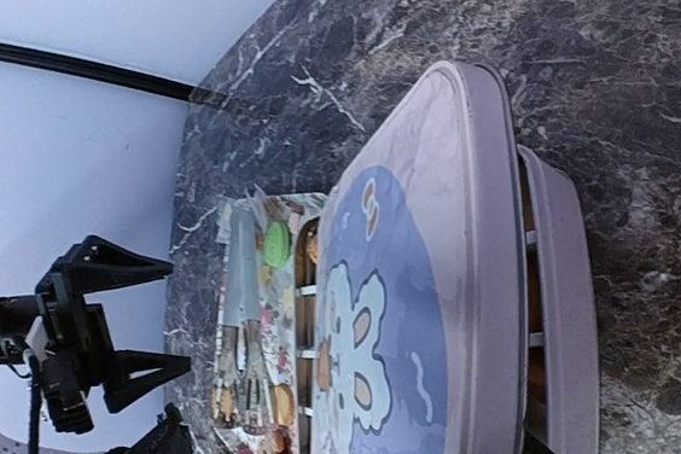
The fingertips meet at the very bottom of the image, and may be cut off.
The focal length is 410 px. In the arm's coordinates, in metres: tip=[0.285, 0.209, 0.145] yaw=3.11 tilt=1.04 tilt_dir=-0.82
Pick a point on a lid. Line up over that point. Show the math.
Lid: at (440, 449)
Going straight down, the gripper lands at: (555, 372)
Offset right in the image ~ 0.021 m (as if seen from straight overhead; perspective puts the point's pixel left of the landing spot)
Offset up in the image ~ 0.000 m
Image right, in the arm's axes = (cos(yaw), sin(yaw)) = (cos(3.11), sin(3.11)) = (-1.000, 0.032)
Image up, in the arm's axes = (-sin(yaw), cos(yaw)) = (-0.032, -1.000)
Move = offset right * image right + offset up * image up = 0.021 * (-1.000, 0.032) + 0.000 * (-0.032, -1.000) = (-0.021, 0.001) m
New position = tip + move = (0.285, 0.209) + (-0.021, 0.001) = (0.264, 0.210) m
Distance to move = sqrt((-0.021)**2 + 0.001**2) = 0.021 m
Lined up before moving (within 0.02 m)? 0.021 >= 0.02, so no
